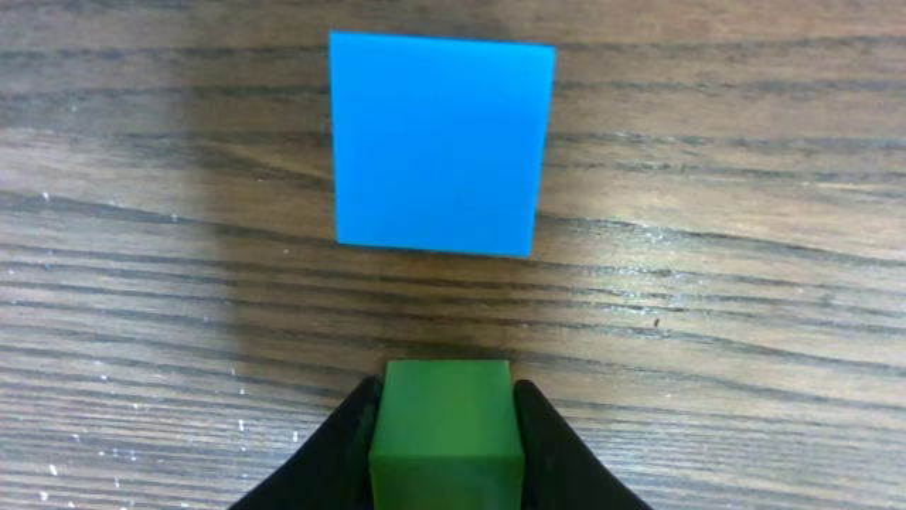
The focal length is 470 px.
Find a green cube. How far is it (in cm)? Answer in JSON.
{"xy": [442, 412], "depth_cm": 8.4}
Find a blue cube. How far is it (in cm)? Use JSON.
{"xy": [440, 142], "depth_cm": 5.8}
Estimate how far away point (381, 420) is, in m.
0.082
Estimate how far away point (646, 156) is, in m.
0.083
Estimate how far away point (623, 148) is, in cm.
8.3
